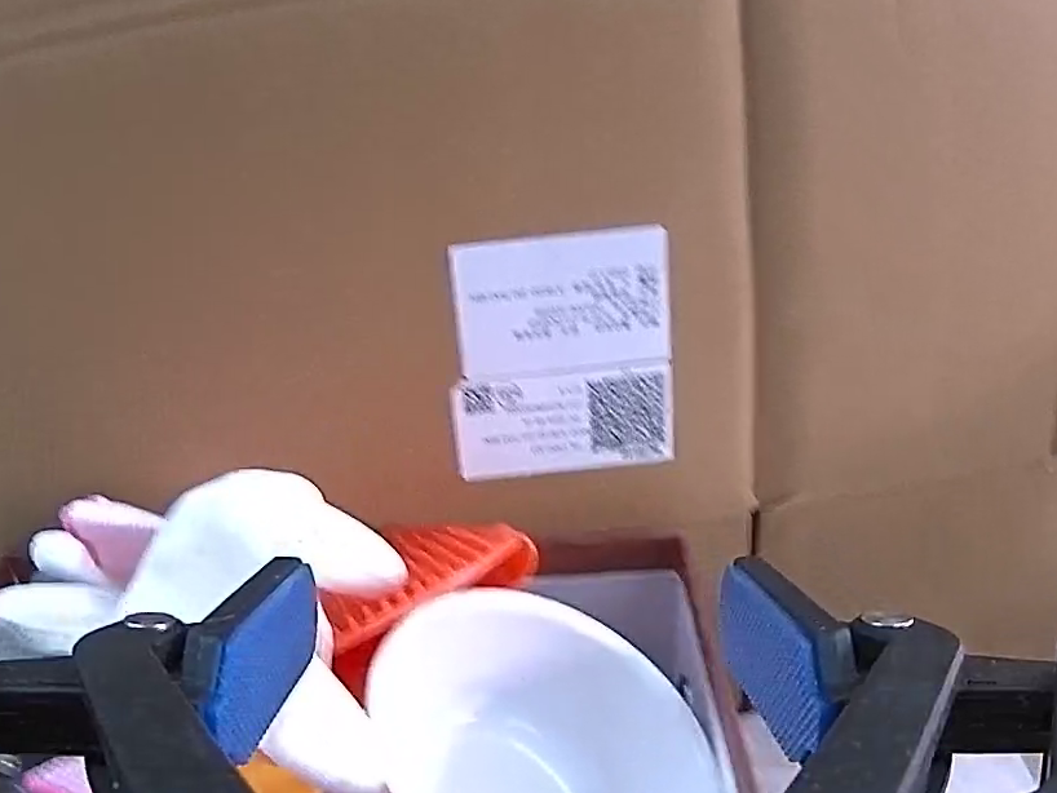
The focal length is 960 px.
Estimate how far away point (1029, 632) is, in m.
0.449
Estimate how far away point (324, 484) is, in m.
0.368
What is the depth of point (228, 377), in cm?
34.8
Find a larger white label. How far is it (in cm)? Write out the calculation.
Position in the image: (558, 319)
Edges: (463, 362), (669, 343)
Size in pixels = sqrt((669 - 463)^2 + (362 - 343)^2) = 207 px
Actual size ≈ 7.8 cm
Distance = focal length * actual size / size in pixels = 960 * 7.8 / 207 = 36.2 cm
